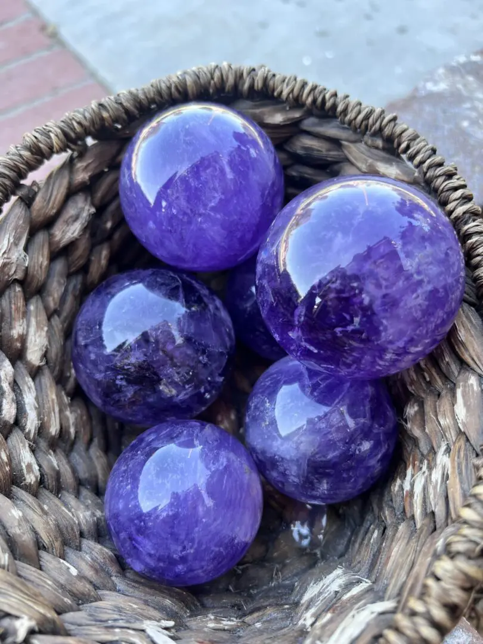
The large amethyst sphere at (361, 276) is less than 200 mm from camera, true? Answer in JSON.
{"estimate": false}
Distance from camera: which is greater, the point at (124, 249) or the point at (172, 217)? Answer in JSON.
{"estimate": "point at (124, 249)"}
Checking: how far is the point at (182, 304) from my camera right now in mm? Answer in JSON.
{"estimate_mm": 349}
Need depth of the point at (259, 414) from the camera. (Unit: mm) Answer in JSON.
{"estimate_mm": 344}
